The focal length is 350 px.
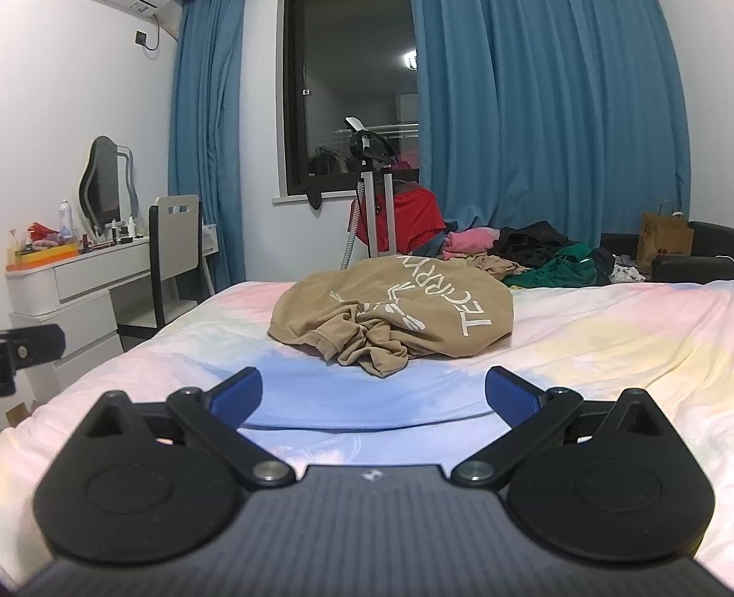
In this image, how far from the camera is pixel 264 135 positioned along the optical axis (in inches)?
70.15

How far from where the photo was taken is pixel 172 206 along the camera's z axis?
1.269m

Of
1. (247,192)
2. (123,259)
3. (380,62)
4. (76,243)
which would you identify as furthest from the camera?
(247,192)

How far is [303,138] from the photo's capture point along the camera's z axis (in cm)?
185.5

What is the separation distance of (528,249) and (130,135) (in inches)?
82.29

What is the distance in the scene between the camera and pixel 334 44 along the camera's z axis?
5.390 ft

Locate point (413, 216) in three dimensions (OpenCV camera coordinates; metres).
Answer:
(0.188, -0.337, 1.394)

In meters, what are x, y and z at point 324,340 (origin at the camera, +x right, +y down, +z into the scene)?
(-0.058, 0.057, 0.470)

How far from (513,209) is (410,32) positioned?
116.2cm

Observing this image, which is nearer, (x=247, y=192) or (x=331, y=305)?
(x=331, y=305)

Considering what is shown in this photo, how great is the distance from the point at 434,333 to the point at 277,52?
1966 mm

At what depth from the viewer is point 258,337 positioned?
57.6cm

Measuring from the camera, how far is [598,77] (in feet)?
4.002

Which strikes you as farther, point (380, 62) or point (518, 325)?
point (380, 62)

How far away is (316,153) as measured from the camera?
1.875 meters

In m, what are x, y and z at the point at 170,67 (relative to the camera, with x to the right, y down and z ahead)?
(-1.264, -1.451, 1.592)

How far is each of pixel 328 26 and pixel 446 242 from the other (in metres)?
1.505

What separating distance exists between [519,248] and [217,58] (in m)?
1.945

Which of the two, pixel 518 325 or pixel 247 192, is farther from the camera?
pixel 247 192

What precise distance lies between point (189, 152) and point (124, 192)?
1.582ft

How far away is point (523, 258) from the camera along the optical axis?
1.291m

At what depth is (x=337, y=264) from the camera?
188.0 centimetres

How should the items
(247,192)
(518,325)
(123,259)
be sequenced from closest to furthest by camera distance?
(518,325)
(123,259)
(247,192)
